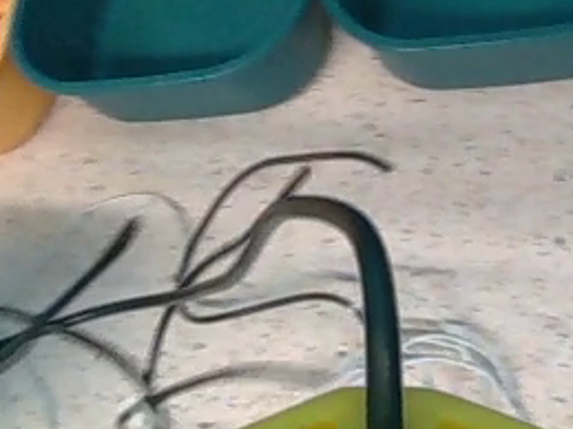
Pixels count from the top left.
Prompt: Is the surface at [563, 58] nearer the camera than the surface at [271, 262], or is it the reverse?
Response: the surface at [563, 58]

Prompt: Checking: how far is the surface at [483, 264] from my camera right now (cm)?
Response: 39.0 cm

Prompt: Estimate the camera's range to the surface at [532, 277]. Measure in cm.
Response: 38.0 cm

